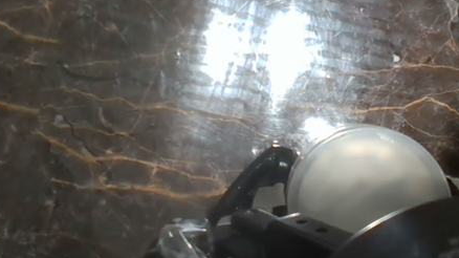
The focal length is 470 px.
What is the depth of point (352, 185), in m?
0.19
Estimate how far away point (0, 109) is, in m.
0.27
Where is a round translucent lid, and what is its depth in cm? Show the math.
Location: (368, 174)
Opposite edges: (287, 204), (426, 151)
Apparent span = √((426 - 287)² + (204 - 151)²) = 149 px
Physical span ≈ 6.2 cm
Distance from the camera = focal length · physical span / apparent span = 470 · 6.2 / 149 = 19.6 cm
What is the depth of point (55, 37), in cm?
27.4
